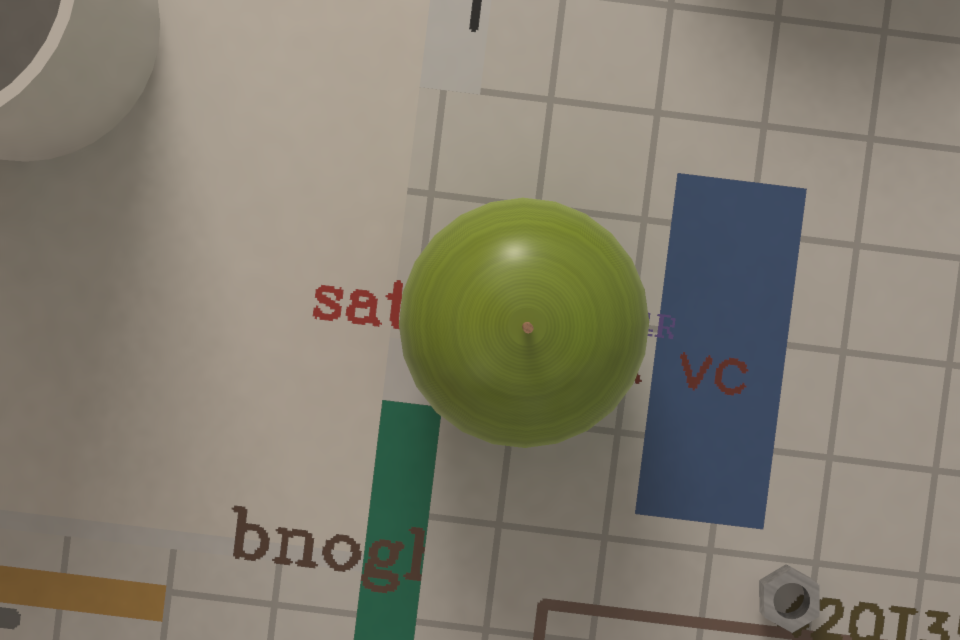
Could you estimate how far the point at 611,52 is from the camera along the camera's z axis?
1.538 ft

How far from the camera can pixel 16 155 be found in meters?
0.449

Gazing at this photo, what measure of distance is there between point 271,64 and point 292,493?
126mm

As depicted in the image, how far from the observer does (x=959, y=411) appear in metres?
0.472

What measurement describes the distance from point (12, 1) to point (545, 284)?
0.594 feet

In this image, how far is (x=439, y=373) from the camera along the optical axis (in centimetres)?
41.9

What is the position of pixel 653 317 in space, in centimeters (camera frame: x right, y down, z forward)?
(5.1, -0.1, 47.1)

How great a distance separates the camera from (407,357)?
16.97 inches

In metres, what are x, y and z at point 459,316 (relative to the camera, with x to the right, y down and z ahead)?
(-0.005, -0.001, 0.412)

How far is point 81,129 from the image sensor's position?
445 mm

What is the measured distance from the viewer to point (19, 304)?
471 millimetres

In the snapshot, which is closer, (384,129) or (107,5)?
(107,5)

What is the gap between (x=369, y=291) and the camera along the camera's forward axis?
47.1 centimetres

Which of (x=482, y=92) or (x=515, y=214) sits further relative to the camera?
(x=482, y=92)

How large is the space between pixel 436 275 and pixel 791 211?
116mm

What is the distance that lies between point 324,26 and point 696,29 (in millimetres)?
108

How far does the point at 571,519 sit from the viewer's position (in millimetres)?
473

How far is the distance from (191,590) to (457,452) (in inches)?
3.48

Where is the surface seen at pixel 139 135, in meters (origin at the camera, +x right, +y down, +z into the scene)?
(-0.099, -0.054, 0.469)

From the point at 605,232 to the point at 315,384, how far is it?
101 mm

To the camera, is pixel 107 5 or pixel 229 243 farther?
pixel 229 243
